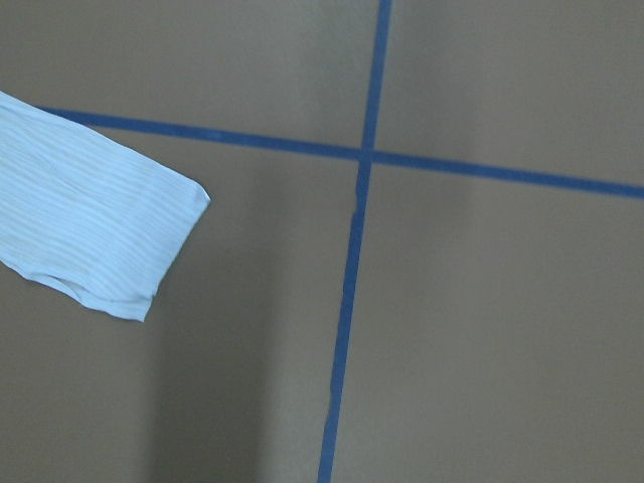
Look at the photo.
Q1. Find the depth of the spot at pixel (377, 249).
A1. approximately 362 mm

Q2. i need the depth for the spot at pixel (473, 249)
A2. approximately 362 mm

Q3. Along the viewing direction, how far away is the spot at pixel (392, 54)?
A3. approximately 369 mm

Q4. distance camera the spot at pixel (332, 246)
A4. approximately 362 mm

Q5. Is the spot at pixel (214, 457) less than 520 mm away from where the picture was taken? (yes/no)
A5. yes

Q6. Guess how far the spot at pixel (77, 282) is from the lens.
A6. approximately 357 mm

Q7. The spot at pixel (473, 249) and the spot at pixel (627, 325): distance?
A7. approximately 133 mm

